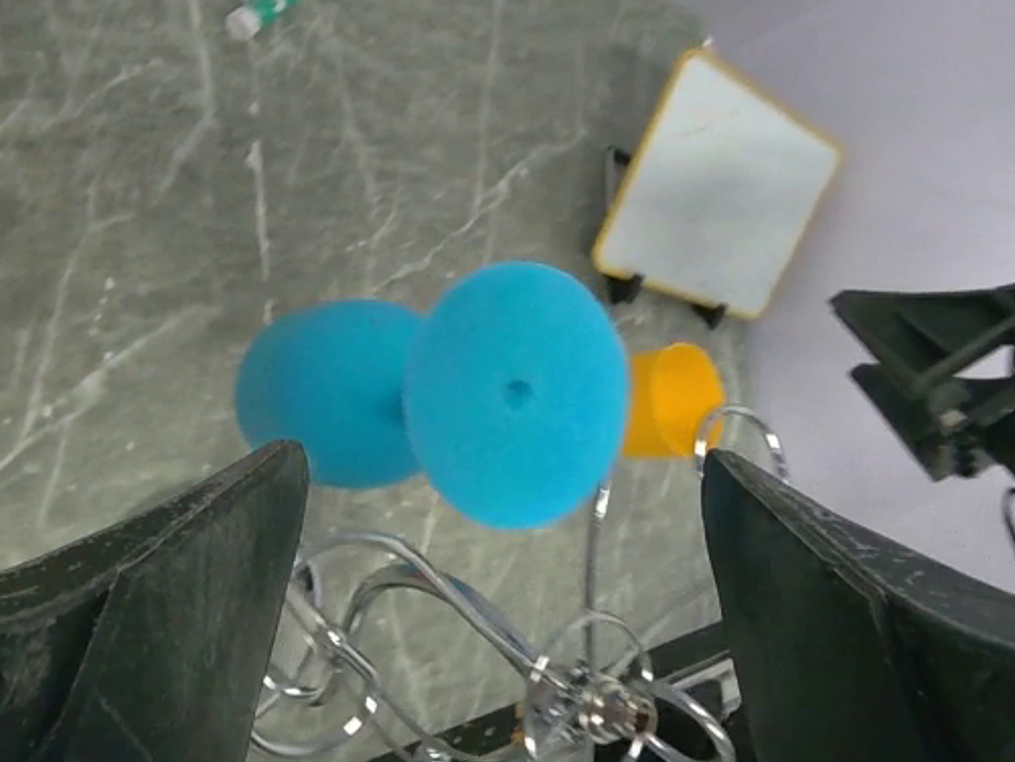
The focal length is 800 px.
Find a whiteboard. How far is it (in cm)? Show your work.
Position in the image: (728, 177)
Endpoints: (669, 292), (766, 98)
Span in the image = sqrt((766 - 669)^2 + (292 - 98)^2) = 217 px
True span: about 20.7 cm
Depth = focal length * true span / span in the image = 800 * 20.7 / 217 = 76.3 cm
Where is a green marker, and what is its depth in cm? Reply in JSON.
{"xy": [248, 21], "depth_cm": 54.0}
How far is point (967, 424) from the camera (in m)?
0.409
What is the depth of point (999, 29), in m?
0.781
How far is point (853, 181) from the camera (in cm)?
88.8
